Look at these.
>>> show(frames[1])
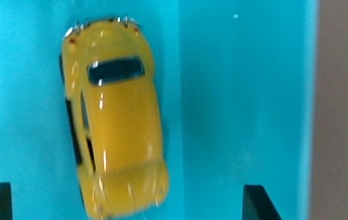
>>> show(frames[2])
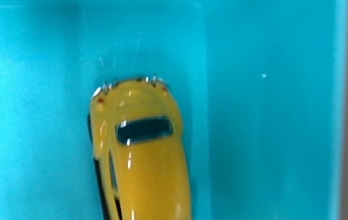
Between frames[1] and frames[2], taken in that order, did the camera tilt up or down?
up
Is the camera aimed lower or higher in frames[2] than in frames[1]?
higher
